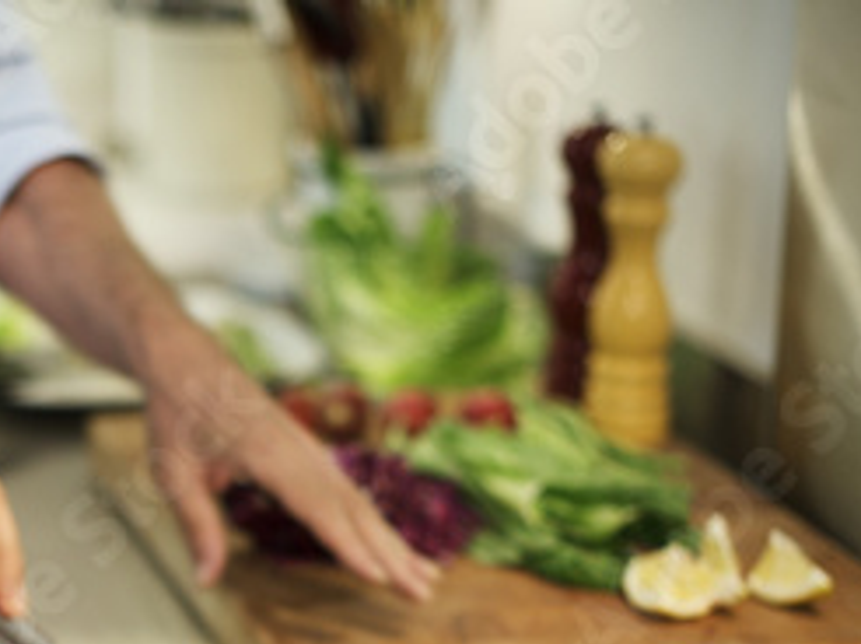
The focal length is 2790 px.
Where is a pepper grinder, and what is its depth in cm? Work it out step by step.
Position in the image: (631, 295)
Endpoints: (628, 442), (642, 131)
Apparent span = sqrt((642 - 628)^2 + (442 - 131)^2) = 311 px
Actual span: about 19.2 cm
Depth = focal length * actual span / apparent span = 2790 * 19.2 / 311 = 172.2 cm
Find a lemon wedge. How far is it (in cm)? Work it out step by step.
Position in the image: (687, 575)
Endpoints: (628, 596), (736, 558)
Apparent span = sqrt((736 - 628)^2 + (596 - 558)^2) = 114 px
Actual span: about 6.0 cm
Depth = focal length * actual span / apparent span = 2790 * 6.0 / 114 = 146.8 cm
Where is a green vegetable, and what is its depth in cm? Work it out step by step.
Position in the image: (558, 491)
Endpoints: (407, 446), (691, 533)
Apparent span = sqrt((691 - 407)^2 + (533 - 446)^2) = 297 px
Actual span: about 16.8 cm
Depth = focal length * actual span / apparent span = 2790 * 16.8 / 297 = 157.8 cm
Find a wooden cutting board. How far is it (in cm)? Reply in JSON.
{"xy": [551, 624], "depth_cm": 145.9}
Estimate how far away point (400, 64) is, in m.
2.125
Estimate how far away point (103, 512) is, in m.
1.763
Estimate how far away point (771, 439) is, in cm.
164.7
